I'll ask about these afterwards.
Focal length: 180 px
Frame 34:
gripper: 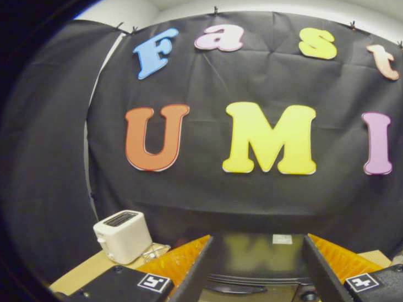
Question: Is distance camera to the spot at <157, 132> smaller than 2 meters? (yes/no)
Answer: Yes.

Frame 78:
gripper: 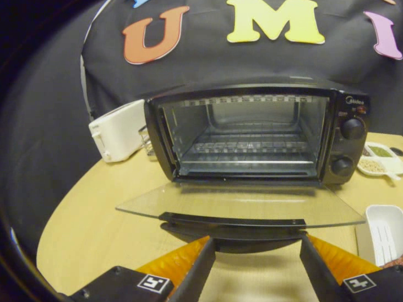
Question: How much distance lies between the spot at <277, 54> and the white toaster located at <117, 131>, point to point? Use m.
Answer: 0.599 meters.

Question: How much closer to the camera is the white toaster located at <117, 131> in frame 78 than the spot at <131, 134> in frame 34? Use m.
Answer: 0.301 meters.

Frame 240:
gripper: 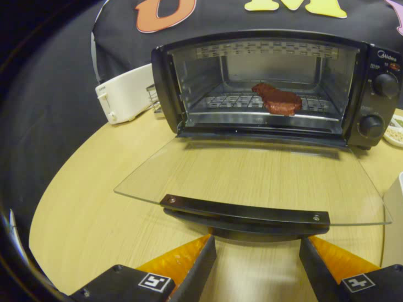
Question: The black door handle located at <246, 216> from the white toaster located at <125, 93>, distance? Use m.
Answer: 0.501 meters.

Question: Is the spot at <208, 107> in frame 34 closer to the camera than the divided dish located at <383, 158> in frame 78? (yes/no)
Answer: No.

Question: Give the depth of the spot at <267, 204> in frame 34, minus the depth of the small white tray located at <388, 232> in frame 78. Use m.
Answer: 0.486 meters.

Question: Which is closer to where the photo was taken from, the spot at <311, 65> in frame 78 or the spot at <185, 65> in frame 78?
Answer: The spot at <311, 65> in frame 78.

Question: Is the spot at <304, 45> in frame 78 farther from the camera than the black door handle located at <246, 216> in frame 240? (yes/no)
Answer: Yes.

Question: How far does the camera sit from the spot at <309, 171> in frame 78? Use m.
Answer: 0.253 meters.

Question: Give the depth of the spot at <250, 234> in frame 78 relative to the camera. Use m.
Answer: 0.128 meters.

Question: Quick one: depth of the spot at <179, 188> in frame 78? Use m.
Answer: 0.353 meters.

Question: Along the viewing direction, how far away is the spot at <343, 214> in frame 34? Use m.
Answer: 0.480 meters.

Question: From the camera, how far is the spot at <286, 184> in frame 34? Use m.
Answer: 0.587 meters.

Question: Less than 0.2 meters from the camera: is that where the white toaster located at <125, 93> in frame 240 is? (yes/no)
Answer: No.

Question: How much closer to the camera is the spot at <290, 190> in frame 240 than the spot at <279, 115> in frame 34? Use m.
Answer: 0.457 meters.

